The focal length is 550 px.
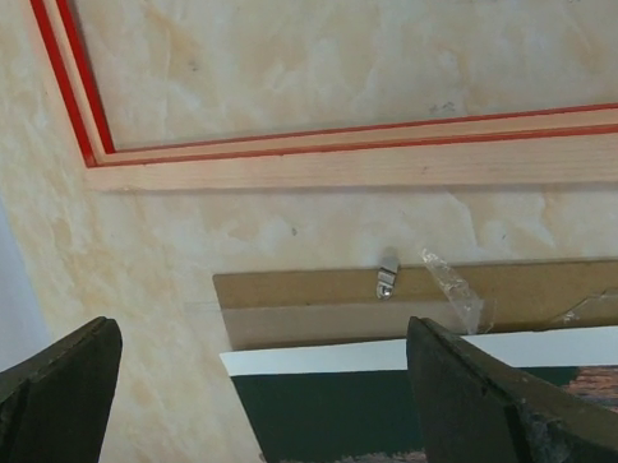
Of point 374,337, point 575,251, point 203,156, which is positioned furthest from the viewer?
point 203,156

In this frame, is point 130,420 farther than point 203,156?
Yes

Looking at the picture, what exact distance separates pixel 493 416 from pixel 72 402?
80 millimetres

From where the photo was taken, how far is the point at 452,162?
0.739 feet

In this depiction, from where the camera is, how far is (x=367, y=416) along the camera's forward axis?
285mm

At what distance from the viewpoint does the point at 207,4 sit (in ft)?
0.878

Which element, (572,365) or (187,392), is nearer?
(572,365)

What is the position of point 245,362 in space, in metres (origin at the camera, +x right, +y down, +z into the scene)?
(-0.038, 0.079, 0.325)

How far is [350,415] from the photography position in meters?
0.292

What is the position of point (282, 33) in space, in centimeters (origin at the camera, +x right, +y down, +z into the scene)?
(-1.2, -8.8, 25.0)

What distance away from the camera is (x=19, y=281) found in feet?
1.576

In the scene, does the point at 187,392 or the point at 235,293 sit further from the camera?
the point at 187,392

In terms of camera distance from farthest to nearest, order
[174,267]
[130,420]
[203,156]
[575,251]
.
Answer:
[130,420] > [174,267] > [203,156] > [575,251]

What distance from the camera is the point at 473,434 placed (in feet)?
0.342

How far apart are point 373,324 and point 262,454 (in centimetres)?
14.0

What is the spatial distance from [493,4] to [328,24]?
6.7 cm

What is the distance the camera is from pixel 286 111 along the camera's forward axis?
0.858 ft

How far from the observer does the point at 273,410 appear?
323 mm

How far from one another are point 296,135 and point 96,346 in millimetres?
163

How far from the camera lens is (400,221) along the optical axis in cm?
24.6

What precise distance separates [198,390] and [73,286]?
14.2 centimetres

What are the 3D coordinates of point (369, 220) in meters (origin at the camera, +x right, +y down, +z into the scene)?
(0.027, -0.005, 0.254)

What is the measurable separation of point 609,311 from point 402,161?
3.76 inches
